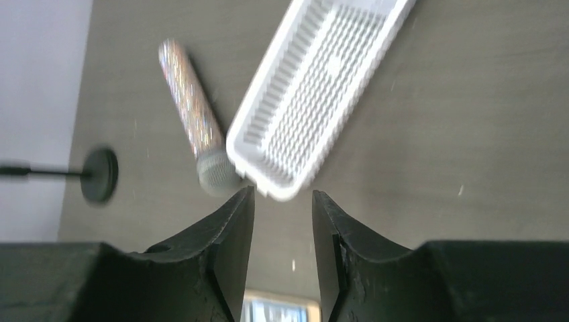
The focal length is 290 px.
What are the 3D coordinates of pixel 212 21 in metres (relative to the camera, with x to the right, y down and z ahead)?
(-0.105, -0.201, 0.411)

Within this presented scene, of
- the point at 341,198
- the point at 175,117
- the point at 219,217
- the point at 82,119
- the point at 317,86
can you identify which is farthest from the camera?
the point at 82,119

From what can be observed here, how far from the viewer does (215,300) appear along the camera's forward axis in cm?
7.1

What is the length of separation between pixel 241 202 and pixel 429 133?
194 mm

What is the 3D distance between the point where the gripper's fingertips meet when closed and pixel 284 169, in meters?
0.162

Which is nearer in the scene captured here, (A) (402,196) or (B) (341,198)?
(A) (402,196)

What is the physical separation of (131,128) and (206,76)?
0.629ft

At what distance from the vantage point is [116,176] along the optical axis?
0.505 metres

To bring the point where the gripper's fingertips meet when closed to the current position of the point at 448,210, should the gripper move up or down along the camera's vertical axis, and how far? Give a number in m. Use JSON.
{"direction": "down", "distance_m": 0.022}

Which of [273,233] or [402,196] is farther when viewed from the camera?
[273,233]

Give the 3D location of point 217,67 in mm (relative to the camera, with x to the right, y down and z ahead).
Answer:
(-94, -129, 395)

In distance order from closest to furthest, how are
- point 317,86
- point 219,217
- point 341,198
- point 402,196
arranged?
point 219,217
point 402,196
point 341,198
point 317,86

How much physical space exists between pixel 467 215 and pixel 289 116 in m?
0.190

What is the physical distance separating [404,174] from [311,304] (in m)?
0.157

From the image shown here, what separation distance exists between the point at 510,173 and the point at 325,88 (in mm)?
174

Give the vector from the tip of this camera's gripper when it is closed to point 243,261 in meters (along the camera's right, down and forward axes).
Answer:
(-0.013, 0.022, -0.037)

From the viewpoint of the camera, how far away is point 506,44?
222 mm

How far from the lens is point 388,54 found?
27.1 cm

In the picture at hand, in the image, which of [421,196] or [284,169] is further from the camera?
[284,169]

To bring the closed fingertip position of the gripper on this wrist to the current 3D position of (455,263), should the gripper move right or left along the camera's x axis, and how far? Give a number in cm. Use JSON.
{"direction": "right", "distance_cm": 2.2}

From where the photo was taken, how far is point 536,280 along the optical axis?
0.032m

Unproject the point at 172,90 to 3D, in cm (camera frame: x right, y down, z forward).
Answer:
(-15.2, -9.6, 38.7)

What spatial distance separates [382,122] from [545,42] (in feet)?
0.415

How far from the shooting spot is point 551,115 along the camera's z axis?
8.05 inches

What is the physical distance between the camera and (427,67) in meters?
0.251

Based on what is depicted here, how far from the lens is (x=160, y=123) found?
453 millimetres

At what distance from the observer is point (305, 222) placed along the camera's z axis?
11.85 inches
